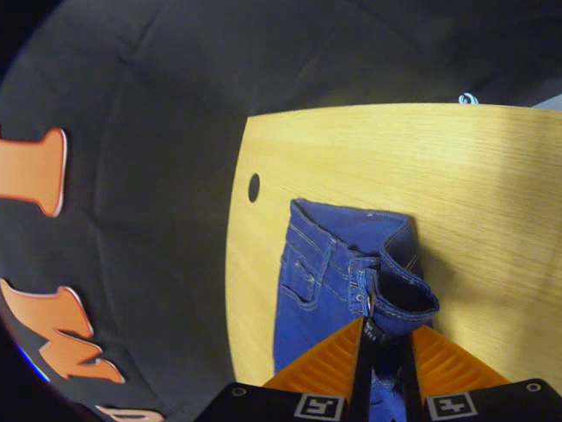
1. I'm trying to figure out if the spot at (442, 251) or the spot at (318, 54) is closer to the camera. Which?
The spot at (442, 251)
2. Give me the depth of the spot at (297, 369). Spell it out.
Nine centimetres
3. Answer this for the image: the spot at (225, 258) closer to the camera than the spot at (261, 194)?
No
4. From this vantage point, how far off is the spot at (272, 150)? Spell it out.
Forty-six centimetres
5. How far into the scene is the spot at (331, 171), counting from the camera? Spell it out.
Thirty centimetres
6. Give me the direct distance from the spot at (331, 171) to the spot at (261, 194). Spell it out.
Twenty-one centimetres
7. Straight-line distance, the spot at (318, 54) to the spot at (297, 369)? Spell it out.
Sixty-three centimetres
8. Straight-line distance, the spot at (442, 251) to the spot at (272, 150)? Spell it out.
Thirty-five centimetres
